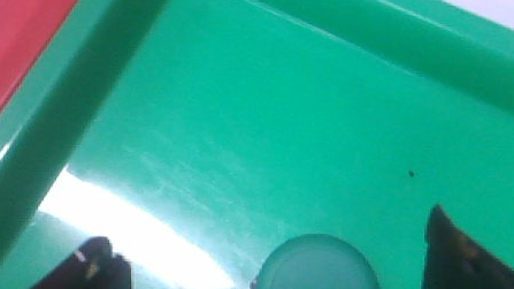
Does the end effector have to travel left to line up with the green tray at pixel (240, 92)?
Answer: yes
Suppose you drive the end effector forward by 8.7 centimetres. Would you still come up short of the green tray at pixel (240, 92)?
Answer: yes
